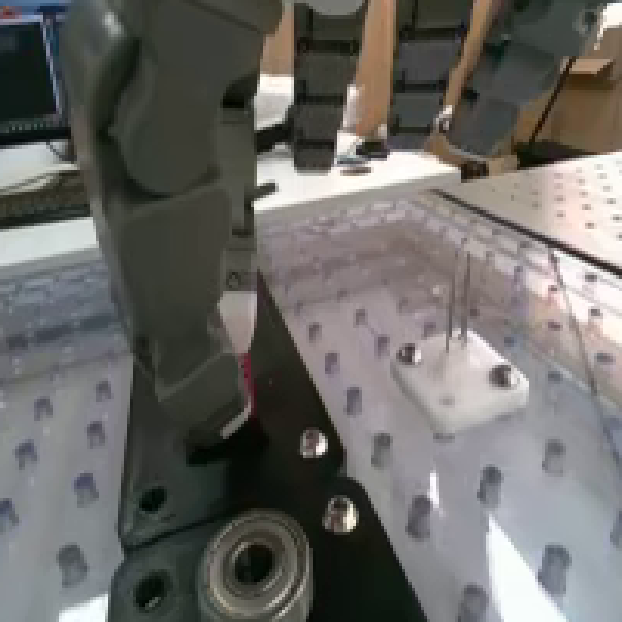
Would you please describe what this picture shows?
Grey robotic fingers reach over a clear surface covered with rows of holes, with a black plate holding a round metal bearing in front and a white block with two thin upright metal pins to the right.

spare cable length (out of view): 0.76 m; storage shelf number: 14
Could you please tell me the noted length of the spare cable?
The spare cable is noted as 0.76 m long.

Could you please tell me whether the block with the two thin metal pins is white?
Yes, it is white.

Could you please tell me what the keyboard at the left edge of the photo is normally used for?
Typing on a computer.

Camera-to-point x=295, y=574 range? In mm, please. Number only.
87

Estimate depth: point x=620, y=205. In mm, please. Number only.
315

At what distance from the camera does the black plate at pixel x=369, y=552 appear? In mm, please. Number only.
106

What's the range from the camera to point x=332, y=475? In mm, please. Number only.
128

